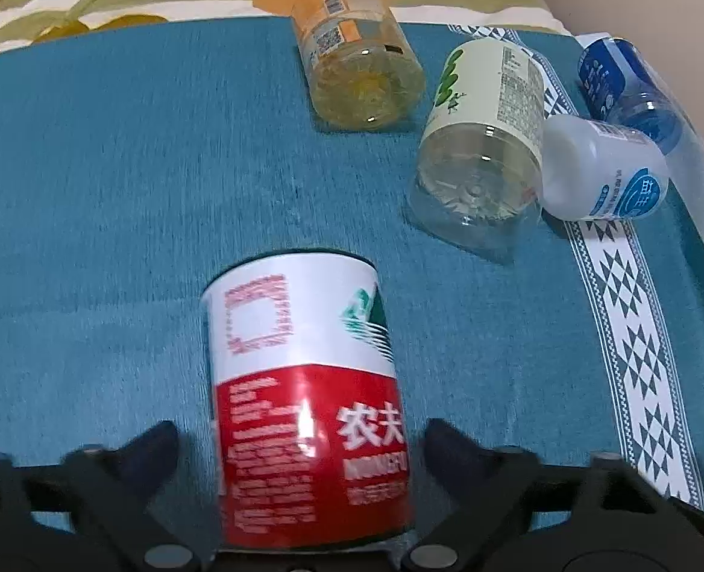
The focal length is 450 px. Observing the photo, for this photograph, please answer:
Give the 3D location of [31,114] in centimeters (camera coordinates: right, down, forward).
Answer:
(-18.3, -10.7, 20.1)

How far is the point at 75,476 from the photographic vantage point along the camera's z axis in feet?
0.245

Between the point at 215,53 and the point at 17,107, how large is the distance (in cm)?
12.8

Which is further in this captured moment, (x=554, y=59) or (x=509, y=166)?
(x=554, y=59)

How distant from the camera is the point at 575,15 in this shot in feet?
2.512

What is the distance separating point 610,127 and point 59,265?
28.9cm

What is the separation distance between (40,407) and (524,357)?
0.720 ft

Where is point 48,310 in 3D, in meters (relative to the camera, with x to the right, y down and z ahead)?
(-0.132, 0.008, 0.165)

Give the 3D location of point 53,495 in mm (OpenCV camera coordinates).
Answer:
(-63, 44, 72)

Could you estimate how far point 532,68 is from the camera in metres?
0.208

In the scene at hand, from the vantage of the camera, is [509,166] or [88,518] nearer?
[88,518]

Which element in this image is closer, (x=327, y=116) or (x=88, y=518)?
(x=88, y=518)

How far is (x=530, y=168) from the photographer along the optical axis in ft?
0.605

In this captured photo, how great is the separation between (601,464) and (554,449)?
11.2cm

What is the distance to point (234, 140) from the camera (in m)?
0.217

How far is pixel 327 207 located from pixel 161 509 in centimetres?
15.2

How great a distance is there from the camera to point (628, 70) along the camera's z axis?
0.836 feet

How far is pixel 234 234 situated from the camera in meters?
0.197

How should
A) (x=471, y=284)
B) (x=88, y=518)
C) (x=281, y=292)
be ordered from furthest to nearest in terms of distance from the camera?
1. (x=471, y=284)
2. (x=281, y=292)
3. (x=88, y=518)

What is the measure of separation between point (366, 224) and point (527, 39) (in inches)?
10.87

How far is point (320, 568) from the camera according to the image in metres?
0.057

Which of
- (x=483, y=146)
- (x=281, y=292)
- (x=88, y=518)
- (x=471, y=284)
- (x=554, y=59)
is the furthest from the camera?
(x=554, y=59)

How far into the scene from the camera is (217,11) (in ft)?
1.710
